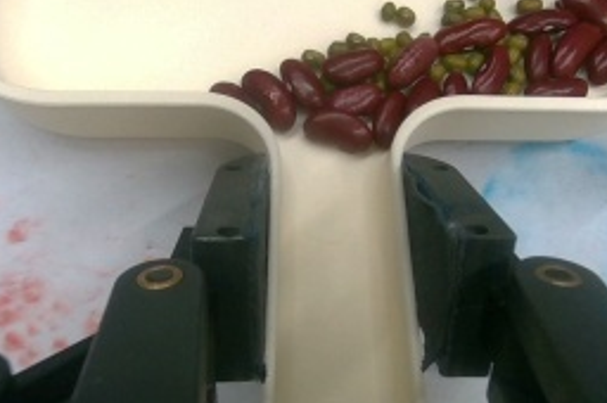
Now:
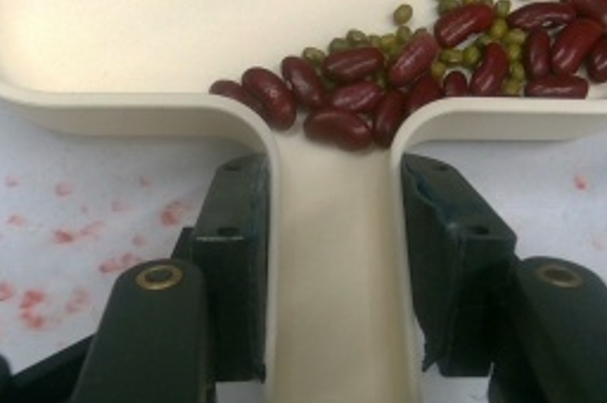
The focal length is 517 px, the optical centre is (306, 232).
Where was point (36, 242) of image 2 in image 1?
out of view
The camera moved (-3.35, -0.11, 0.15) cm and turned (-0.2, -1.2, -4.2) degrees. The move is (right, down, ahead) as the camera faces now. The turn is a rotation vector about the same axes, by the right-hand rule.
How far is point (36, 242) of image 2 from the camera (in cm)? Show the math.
Match in image 1: out of view, so can't triangulate
Depth ≈ 11.8 cm
